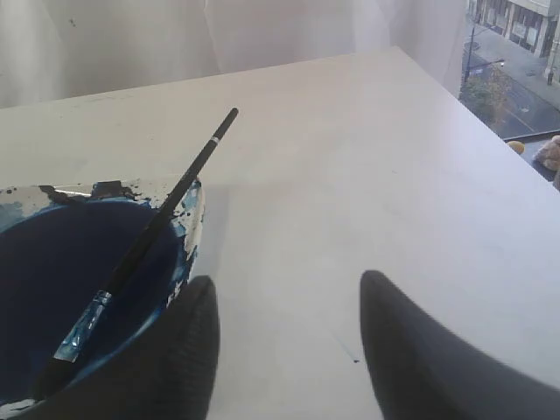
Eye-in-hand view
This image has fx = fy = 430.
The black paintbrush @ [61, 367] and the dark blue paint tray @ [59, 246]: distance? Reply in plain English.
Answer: The black paintbrush @ [61, 367] and the dark blue paint tray @ [59, 246] sit about 136 mm from each other.
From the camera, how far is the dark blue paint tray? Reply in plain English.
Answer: Relative to the camera, the dark blue paint tray sits at a depth of 389 mm.
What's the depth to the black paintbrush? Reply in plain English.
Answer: The picture puts the black paintbrush at a depth of 284 mm.
